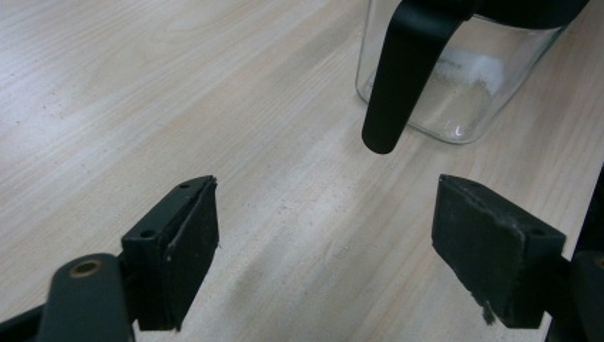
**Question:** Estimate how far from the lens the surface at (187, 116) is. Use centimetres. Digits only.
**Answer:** 17.4

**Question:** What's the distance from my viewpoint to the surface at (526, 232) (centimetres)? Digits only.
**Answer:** 6.3

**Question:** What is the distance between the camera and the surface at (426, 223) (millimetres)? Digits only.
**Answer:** 139

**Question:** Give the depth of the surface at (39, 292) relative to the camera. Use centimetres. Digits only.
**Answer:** 12.5

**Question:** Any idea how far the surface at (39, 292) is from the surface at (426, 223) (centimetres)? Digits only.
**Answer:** 16.6

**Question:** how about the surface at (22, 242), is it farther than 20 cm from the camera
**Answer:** no

